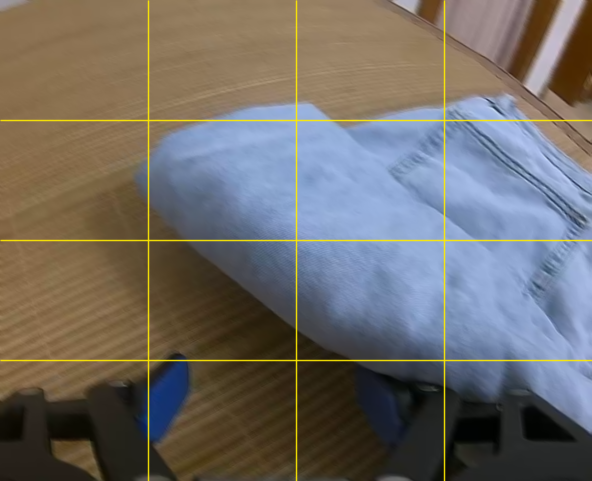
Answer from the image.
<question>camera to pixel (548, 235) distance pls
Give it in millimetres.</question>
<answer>259 mm.</answer>
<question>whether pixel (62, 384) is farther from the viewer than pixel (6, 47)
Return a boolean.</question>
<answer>False</answer>
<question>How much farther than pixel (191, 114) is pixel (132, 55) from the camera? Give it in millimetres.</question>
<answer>52 mm.</answer>
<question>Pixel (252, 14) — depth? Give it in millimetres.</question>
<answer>464 mm.</answer>
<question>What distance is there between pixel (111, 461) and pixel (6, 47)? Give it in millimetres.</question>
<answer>512 mm.</answer>
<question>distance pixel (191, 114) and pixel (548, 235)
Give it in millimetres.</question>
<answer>288 mm.</answer>
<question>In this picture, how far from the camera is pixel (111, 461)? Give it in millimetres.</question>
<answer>60 mm.</answer>
